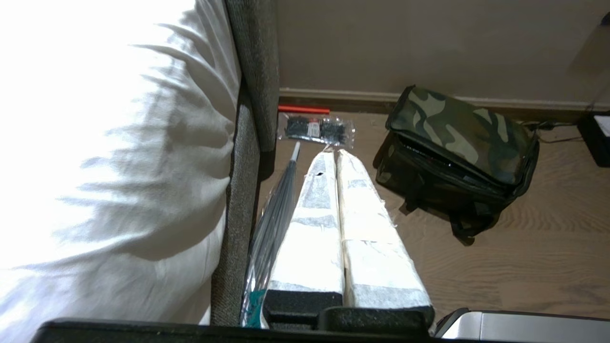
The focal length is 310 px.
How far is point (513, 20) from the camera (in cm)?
69.6
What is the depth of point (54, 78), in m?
0.228
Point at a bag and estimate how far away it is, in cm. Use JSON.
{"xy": [457, 143], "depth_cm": 69.6}
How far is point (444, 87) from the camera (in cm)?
87.9
